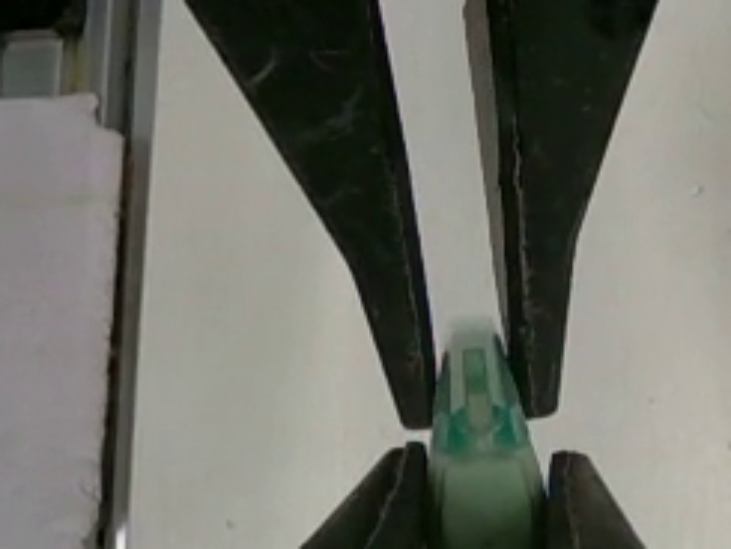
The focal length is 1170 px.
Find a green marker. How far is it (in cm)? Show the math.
Pixel: (490, 490)
Opposite edges: (434, 478), (541, 478)
Span in the image = 541 − 434 = 107 px
True span ≈ 1.2 cm
Distance from the camera = focal length × true span / span in the image = 1170 × 1.2 / 107 = 13.1 cm
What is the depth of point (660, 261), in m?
0.376
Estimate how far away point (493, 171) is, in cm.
16.2
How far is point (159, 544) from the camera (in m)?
0.392
